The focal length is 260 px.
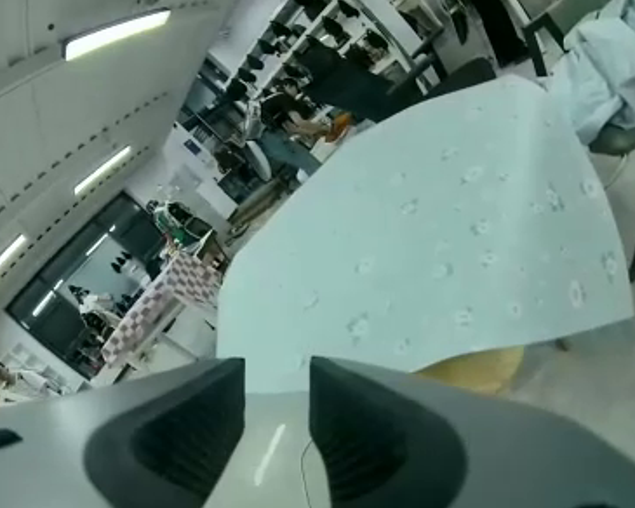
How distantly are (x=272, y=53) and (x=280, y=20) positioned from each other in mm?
401

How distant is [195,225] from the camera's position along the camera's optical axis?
360.5cm

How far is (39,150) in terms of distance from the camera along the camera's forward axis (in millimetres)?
1859

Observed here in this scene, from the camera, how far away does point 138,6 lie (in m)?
1.552

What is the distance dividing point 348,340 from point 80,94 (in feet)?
11.922

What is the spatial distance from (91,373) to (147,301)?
4.000m

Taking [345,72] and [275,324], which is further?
[345,72]

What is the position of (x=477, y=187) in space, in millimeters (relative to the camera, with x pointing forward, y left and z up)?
(244, -163, 64)

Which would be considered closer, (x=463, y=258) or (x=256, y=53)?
(x=463, y=258)

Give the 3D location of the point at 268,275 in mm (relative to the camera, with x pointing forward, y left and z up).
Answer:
(478, 89, -41)

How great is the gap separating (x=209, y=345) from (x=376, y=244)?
8.177ft

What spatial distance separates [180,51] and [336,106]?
142.37 inches

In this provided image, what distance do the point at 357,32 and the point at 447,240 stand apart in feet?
10.011

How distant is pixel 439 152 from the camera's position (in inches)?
13.08

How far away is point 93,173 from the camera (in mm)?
2891

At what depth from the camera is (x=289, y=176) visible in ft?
14.631

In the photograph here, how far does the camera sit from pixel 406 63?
2345 millimetres

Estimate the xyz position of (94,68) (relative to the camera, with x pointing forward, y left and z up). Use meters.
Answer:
(1.767, 2.333, 1.985)

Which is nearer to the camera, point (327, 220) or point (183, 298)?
point (327, 220)

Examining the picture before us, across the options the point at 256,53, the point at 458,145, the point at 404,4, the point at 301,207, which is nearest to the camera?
the point at 458,145

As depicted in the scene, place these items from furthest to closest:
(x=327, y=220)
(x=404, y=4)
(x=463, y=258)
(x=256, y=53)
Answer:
(x=404, y=4) → (x=256, y=53) → (x=327, y=220) → (x=463, y=258)

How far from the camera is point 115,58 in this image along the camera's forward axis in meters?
1.924

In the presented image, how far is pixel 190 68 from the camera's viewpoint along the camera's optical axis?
353.6 centimetres
